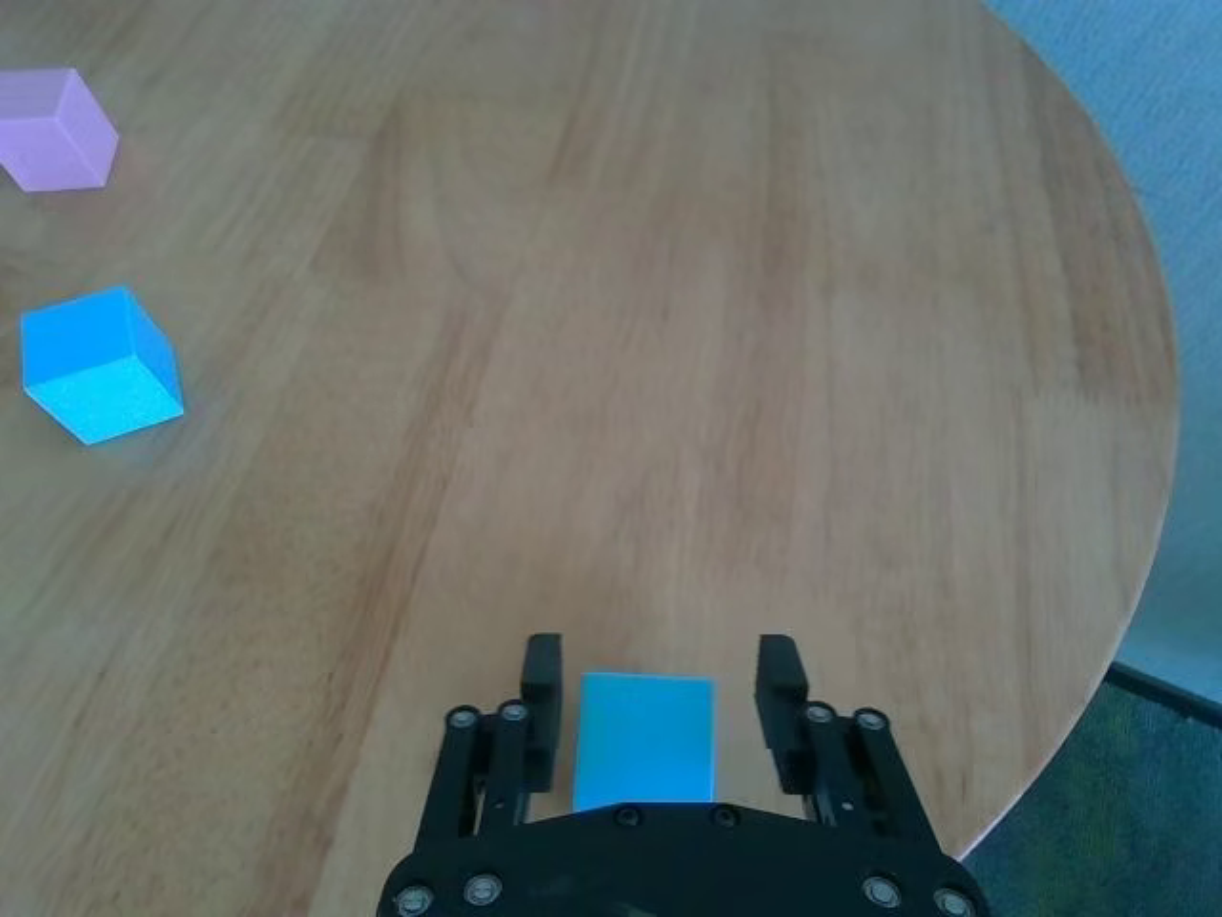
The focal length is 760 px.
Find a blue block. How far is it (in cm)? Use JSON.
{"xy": [644, 738], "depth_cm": 16.4}
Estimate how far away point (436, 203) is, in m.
0.291
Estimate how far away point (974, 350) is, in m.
0.258
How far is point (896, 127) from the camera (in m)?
0.317
